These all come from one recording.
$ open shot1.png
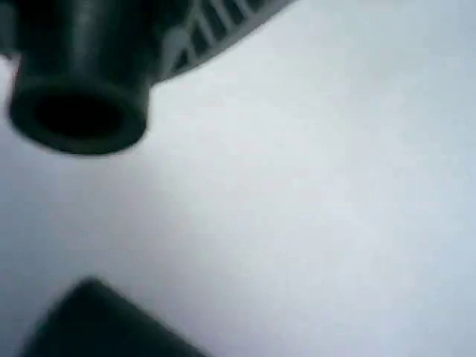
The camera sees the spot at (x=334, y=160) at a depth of 14.6 centimeters.
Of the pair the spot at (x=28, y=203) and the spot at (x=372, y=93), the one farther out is the spot at (x=28, y=203).
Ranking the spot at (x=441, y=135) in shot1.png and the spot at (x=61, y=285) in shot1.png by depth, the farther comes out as the spot at (x=61, y=285) in shot1.png.
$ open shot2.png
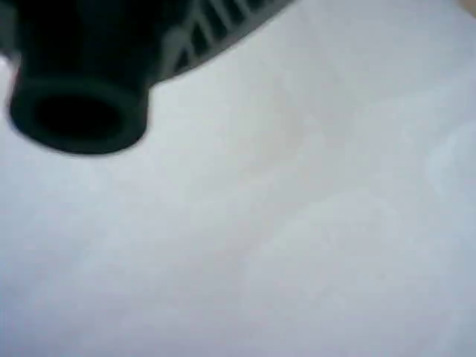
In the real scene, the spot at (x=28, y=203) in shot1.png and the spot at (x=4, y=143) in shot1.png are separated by 3.0 centimeters, point to point.
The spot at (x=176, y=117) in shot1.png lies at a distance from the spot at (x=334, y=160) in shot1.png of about 7.0 centimeters.
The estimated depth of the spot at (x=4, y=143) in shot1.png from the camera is 14.4 centimeters.
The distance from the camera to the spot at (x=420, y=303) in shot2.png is 26.7 centimeters.
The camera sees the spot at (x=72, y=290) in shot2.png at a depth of 24.6 centimeters.
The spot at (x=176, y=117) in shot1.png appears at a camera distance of 13.8 centimeters.
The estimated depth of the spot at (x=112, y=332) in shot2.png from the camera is 25.7 centimeters.
